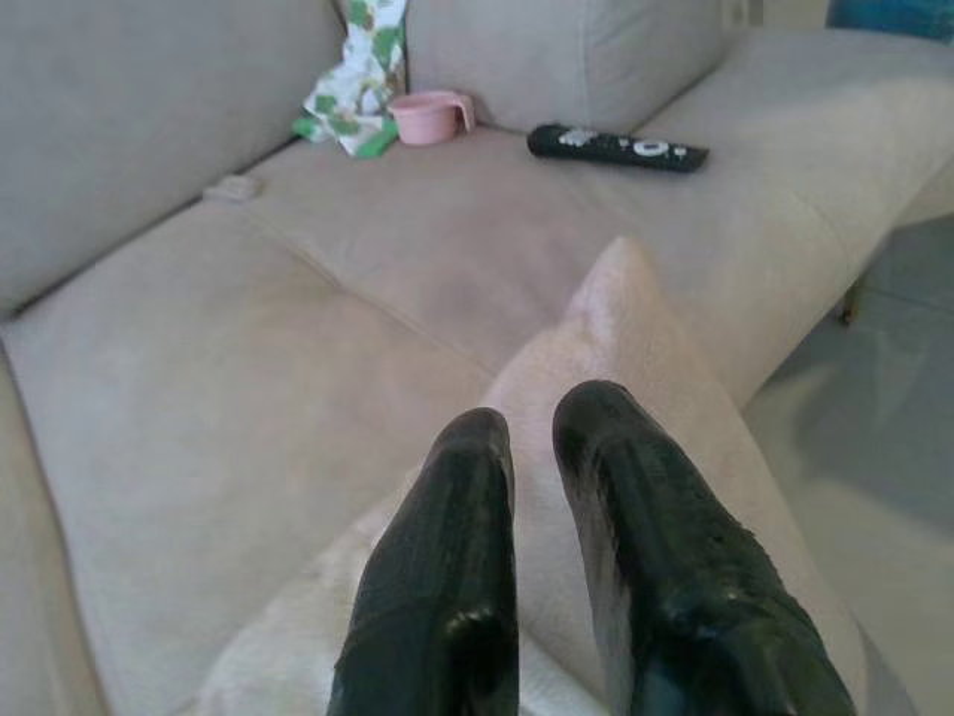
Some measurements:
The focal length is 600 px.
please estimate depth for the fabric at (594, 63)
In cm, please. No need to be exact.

54 centimetres

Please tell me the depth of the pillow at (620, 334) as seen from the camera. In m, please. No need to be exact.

0.21 metres

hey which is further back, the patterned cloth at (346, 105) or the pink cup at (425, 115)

the patterned cloth

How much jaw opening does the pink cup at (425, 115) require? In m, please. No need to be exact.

0.08 metres

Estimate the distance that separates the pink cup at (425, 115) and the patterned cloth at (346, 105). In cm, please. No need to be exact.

17 centimetres

